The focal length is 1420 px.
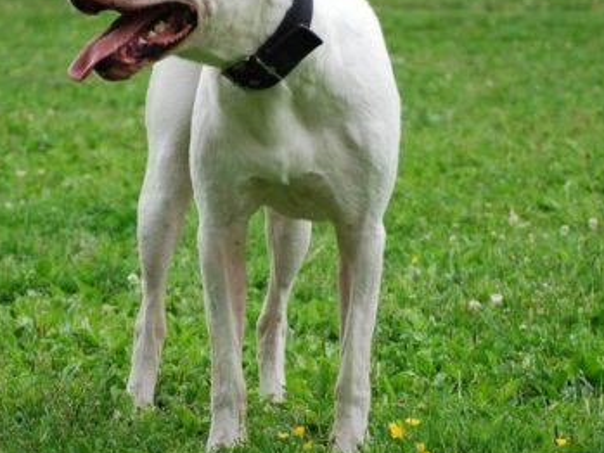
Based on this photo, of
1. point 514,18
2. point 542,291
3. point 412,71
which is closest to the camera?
point 542,291

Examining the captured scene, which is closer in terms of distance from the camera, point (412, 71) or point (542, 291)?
point (542, 291)

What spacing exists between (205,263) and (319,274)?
6.91ft

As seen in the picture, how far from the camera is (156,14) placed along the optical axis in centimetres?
383

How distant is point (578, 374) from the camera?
4.88 meters

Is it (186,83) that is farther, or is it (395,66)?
(395,66)

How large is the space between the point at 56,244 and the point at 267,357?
6.75ft

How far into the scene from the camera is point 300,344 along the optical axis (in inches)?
214

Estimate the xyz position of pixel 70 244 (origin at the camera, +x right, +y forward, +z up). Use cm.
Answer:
(-109, 663, -9)

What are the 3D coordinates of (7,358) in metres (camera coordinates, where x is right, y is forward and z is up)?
(-1.07, 5.15, -0.48)

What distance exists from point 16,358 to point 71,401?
61 cm

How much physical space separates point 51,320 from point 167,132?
1.22 meters

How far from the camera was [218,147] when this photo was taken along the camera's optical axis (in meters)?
4.14

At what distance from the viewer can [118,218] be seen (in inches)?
280

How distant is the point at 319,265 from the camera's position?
21.4 ft

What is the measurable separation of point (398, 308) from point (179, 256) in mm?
1334

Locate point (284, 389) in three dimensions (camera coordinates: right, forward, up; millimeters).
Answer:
(-60, 4897, -559)

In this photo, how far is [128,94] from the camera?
10.9 m

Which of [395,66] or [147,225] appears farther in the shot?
[395,66]

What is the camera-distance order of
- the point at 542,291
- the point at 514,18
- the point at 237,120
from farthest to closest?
the point at 514,18 > the point at 542,291 > the point at 237,120

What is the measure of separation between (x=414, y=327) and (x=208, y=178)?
1.53 meters

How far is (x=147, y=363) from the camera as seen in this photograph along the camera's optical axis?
15.7ft

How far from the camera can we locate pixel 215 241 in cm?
429
